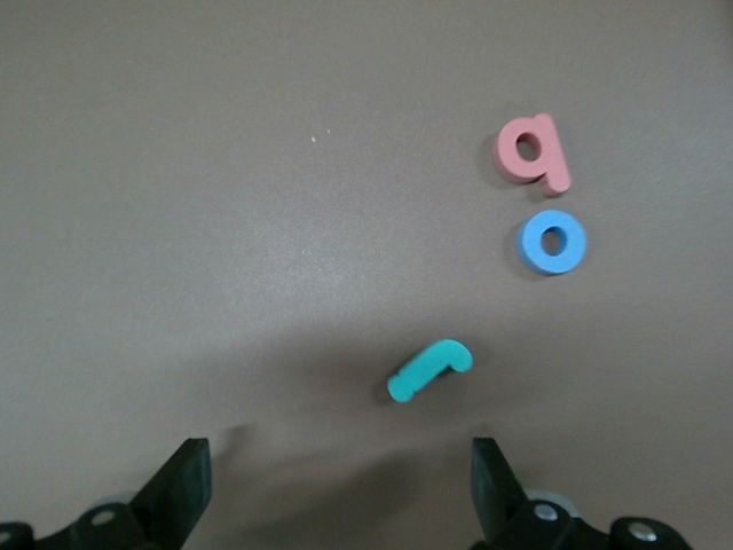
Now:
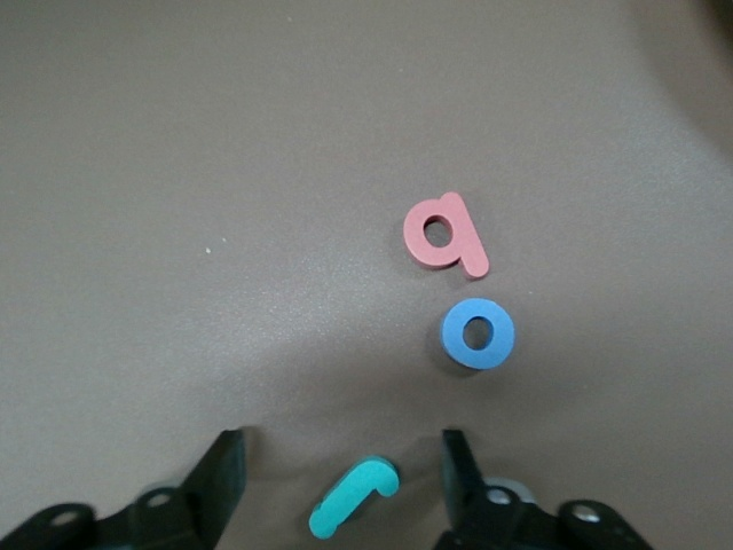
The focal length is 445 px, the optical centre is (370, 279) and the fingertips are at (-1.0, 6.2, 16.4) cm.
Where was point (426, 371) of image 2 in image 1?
[502, 272]
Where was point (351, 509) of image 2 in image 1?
[428, 378]
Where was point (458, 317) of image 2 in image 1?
[537, 226]
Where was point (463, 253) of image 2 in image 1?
[548, 169]
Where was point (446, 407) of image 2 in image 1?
[516, 305]
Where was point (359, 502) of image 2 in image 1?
[435, 374]
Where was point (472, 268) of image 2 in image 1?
[555, 183]
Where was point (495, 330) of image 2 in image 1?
[569, 240]
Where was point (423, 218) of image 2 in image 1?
[516, 134]
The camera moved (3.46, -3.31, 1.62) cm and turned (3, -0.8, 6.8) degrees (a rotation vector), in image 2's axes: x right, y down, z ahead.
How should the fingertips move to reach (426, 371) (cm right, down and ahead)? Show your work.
In image 1: (502, 272)
Lens distortion: small
Without the rotation = (502, 272) rotated by (-3, 0.8, -6.8) degrees = (508, 279)
Parallax in y = 279 − 371 = -92 px
Pixels from centre = 279 − 279 = 0 px
Depth = (focal length × move down − pixels from centre × move ahead) / parallax = (445 × (-3.31) − 0 × 1.62) / (-92) = (-1472.95 − 0) / (-92) = -1472.95 / (-92) = 16.0 cm
Right of the camera = (x − centre x) × depth / focal length = (426 − 370) × 16.0 / 445 = 2.0 cm
Down from the camera = (y − centre y) × depth / focal length = (371 − 279) × 16.0 / 445 = 3.3 cm
From the fingertips = (right, down, depth) − fingertips = (2.0, 3.3, 16.0) − (-1.0, 6.2, 16.4) = (3.0, -2.9, -0.4) cm
Between the fingers? no
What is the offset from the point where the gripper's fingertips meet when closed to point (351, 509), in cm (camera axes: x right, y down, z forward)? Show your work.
In image 1: (428, 378)
Lens distortion: small
Without the rotation = (428, 378) rotated by (-3, 0.8, -6.8) degrees = (448, 395)
Parallax in y = 395 − 509 = -114 px
Pixels from centre = 395 − 279 = 116 px
Depth = (focal length × move down − pixels from centre × move ahead) / parallax = (445 × (-3.31) − 116 × 1.62) / (-114) = (-1472.95 − 187.92) / (-114) = -1660.87 / (-114) = 14.6 cm
Right of the camera = (x − centre x) × depth / focal length = (351 − 370) × 14.6 / 445 = -0.6 cm
Down from the camera = (y − centre y) × depth / focal length = (509 − 279) × 14.6 / 445 = 7.5 cm
From the fingertips = (right, down, depth) − fingertips = (-0.6, 7.5, 14.6) − (-1.0, 6.2, 16.4) = (0.4, 1.3, -1.8) cm
Between the fingers? maybe
